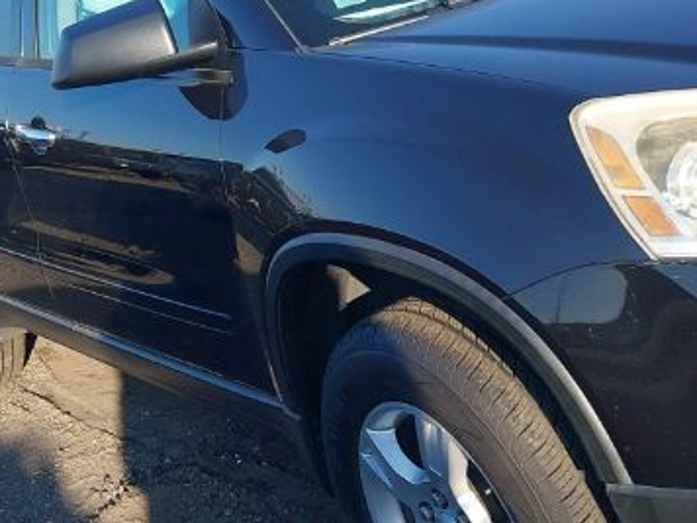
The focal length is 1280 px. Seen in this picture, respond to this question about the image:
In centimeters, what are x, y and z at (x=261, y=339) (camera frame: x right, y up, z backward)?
(-19, -17, -287)

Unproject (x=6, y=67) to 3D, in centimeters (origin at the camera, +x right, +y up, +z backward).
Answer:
(-99, 56, -372)

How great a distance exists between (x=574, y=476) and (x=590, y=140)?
573 mm

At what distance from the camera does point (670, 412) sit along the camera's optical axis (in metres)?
1.96

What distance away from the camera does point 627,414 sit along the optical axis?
2008mm

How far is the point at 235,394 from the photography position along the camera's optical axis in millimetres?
3131

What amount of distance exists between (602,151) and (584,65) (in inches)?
8.2

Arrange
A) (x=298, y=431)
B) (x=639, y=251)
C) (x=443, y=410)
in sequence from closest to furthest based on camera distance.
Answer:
1. (x=639, y=251)
2. (x=443, y=410)
3. (x=298, y=431)

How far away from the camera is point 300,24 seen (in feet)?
8.88

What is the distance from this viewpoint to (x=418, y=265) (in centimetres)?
225

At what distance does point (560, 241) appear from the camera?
2018mm

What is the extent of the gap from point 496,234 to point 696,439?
454 millimetres

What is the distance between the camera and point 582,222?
199 cm

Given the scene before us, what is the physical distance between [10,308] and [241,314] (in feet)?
5.20

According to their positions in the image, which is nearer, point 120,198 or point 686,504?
point 686,504

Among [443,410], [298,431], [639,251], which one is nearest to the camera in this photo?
[639,251]

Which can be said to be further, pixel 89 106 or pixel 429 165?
pixel 89 106

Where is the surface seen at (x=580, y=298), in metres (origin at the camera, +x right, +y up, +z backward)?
(0.36, -0.06, -2.01)

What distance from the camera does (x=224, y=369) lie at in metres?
3.13

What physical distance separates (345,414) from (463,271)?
1.88ft

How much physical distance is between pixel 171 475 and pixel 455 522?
1.71 meters

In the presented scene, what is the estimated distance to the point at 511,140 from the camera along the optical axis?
2.10 metres

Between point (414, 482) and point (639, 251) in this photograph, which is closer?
point (639, 251)
